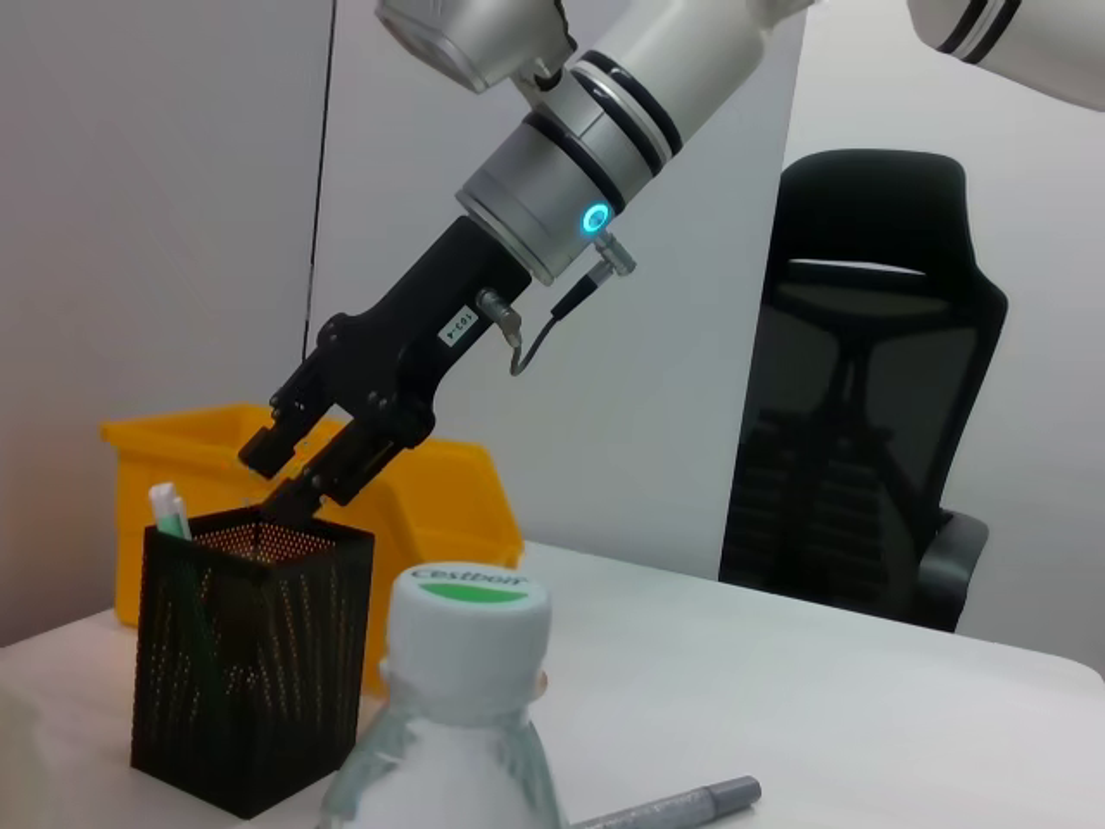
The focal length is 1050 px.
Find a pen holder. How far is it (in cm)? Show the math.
Location: (251, 676)
Opposite edges: (138, 656), (362, 670)
Size in pixels = sqrt((362 - 138)**2 + (670 - 656)**2) = 224 px
True size ~ 9.6 cm
Depth = focal length * true size / size in pixels = 1050 * 9.6 / 224 = 45.0 cm
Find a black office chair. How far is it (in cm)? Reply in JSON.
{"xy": [864, 382], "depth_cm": 175.9}
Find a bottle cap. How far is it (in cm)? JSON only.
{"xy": [463, 605], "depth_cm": 19.2}
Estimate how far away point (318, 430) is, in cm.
70.0
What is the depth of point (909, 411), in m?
1.713
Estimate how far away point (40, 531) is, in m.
0.670
